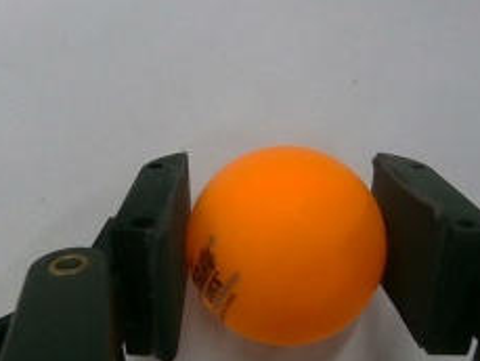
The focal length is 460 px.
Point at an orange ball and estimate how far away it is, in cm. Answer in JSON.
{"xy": [286, 240], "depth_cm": 7.7}
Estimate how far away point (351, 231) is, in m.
0.08
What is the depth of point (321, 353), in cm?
10.6
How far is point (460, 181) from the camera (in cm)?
12.8
